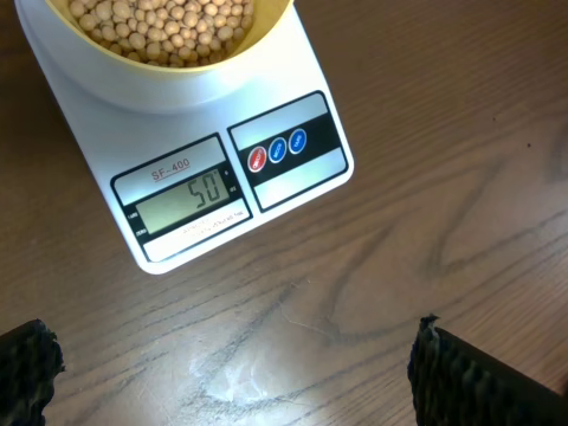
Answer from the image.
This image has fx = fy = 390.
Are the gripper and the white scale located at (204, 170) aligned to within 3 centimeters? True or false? true
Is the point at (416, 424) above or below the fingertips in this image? below
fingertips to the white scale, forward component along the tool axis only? approx. 14.1 centimeters
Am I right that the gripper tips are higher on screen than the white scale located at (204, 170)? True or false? false
